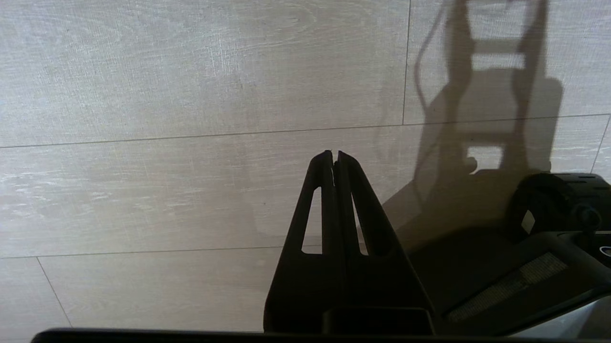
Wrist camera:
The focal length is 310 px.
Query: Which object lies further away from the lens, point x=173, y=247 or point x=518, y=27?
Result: point x=173, y=247
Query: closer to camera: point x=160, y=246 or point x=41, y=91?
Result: point x=41, y=91
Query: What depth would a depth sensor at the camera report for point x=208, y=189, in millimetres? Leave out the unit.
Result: 474
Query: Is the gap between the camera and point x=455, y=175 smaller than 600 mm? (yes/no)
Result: Yes.
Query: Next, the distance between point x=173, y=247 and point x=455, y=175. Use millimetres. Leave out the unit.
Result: 465
